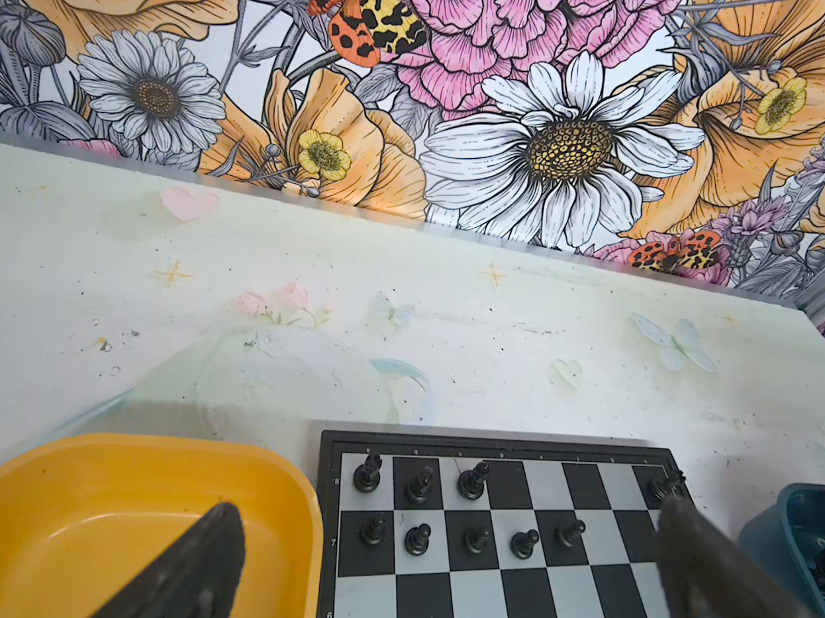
Operator: In a selfie-style mirrored version of this photo, is the yellow tray at (65,523) on the right side?
Robot: yes
Operator: Between the yellow tray at (65,523) and the image centre, which has the larger pixel x-coordinate, the object or the centre?
Robot: the centre
